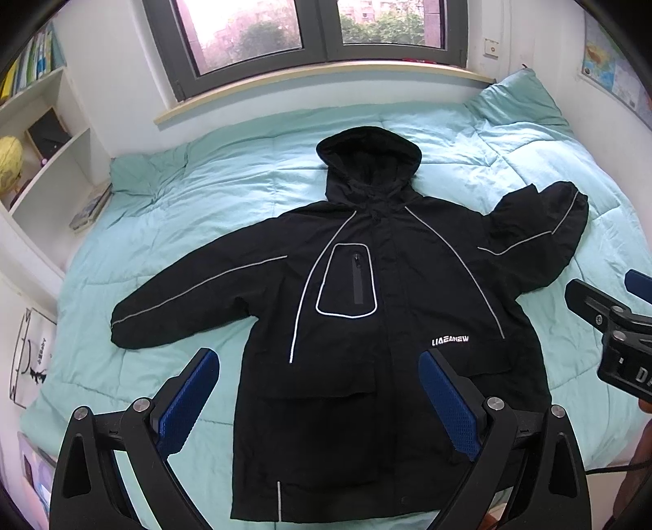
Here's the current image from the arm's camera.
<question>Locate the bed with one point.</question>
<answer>[183, 204]</answer>
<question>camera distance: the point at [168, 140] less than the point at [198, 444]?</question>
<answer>No.</answer>
